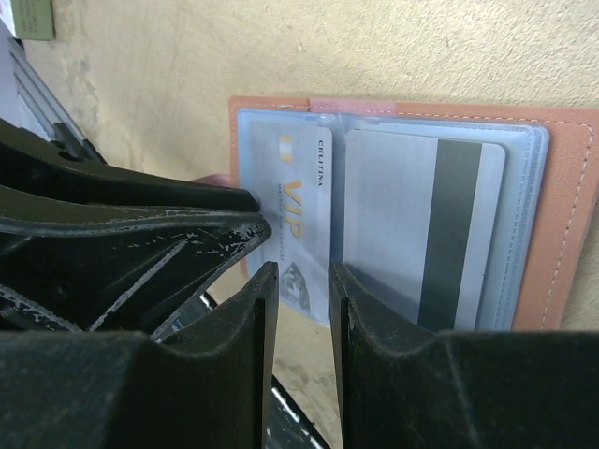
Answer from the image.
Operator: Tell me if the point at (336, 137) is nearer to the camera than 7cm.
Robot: no
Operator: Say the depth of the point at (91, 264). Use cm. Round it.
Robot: 13cm
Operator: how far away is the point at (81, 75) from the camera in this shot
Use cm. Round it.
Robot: 35cm
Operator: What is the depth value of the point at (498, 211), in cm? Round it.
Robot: 10cm
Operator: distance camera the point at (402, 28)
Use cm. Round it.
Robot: 12cm
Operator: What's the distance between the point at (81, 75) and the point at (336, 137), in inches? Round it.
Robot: 13in
